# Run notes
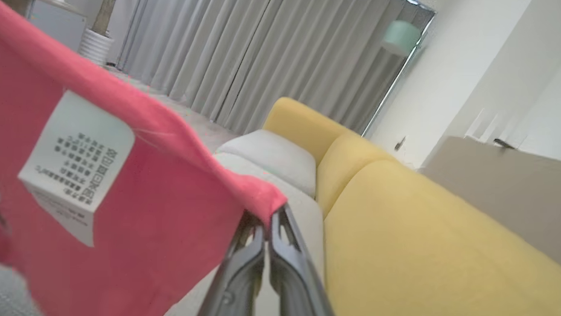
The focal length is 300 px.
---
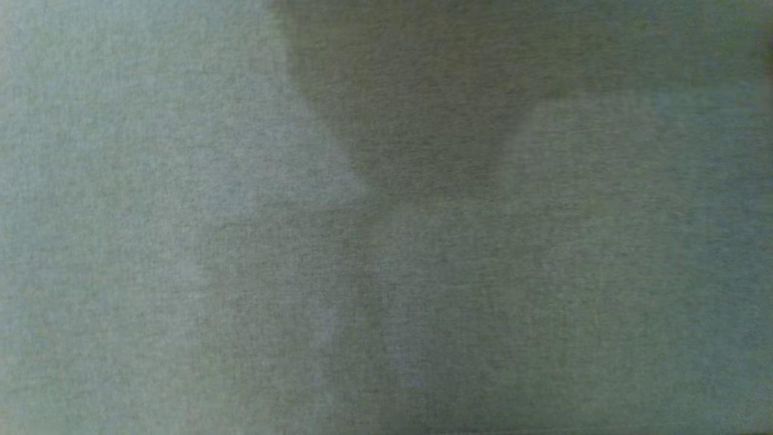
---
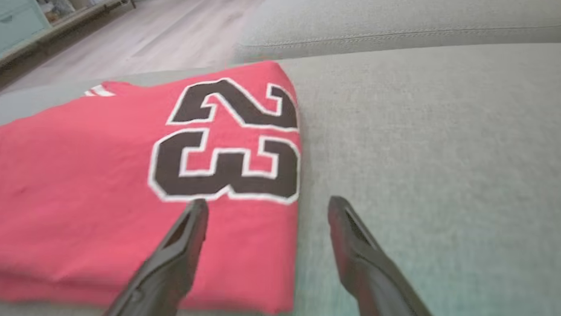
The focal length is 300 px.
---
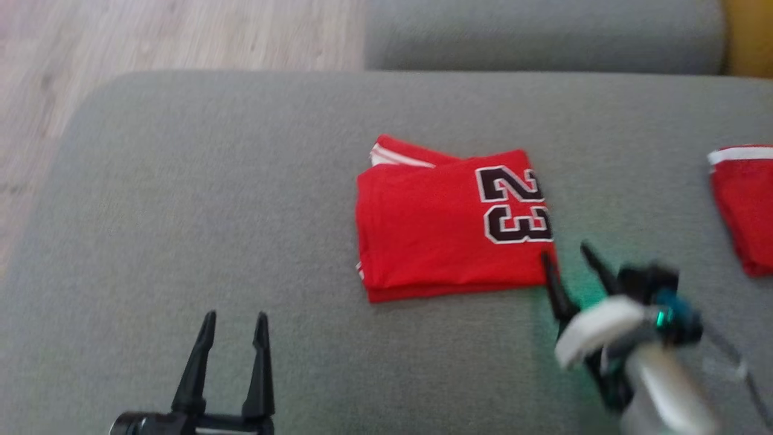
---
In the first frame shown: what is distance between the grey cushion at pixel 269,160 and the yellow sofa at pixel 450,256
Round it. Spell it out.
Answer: one hundred sixteen centimetres
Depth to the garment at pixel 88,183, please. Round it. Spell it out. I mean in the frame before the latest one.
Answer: fifteen centimetres
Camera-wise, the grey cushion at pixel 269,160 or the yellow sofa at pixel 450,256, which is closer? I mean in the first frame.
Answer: the yellow sofa
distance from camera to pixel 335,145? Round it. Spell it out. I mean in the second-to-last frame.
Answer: nineteen centimetres
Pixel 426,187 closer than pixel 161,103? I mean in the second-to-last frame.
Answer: yes
